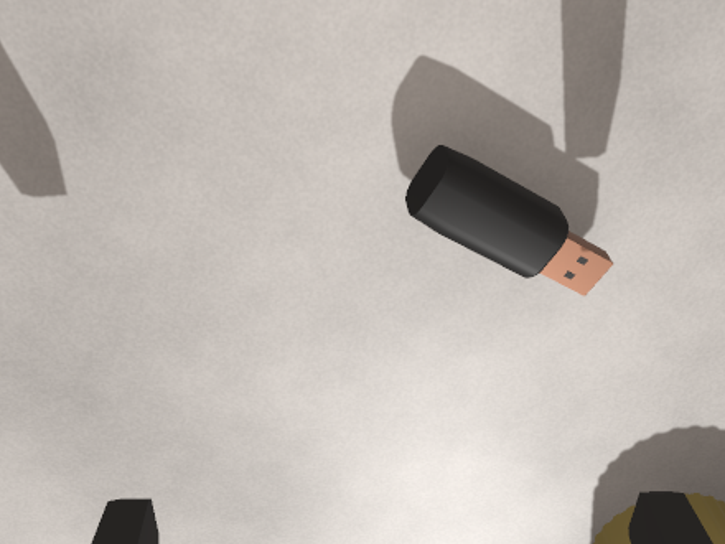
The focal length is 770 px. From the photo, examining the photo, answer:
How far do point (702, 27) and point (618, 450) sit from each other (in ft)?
0.32

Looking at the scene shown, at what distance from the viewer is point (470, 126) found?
0.13 metres

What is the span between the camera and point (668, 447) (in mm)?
179

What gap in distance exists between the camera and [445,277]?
0.15 m

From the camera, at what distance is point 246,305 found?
14.9cm

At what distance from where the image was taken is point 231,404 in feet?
0.53

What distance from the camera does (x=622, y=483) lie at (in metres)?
0.18

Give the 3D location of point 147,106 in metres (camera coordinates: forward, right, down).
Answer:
(0.126, -0.035, -0.027)

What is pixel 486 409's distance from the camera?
0.17 metres

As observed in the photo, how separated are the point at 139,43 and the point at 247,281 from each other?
1.83 inches

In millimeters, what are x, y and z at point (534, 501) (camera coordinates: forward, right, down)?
(186, 42, 56)

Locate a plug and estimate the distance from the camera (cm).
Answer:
[501, 221], 12.9 cm

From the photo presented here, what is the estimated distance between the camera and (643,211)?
144 millimetres

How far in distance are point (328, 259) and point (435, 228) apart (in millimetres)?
24
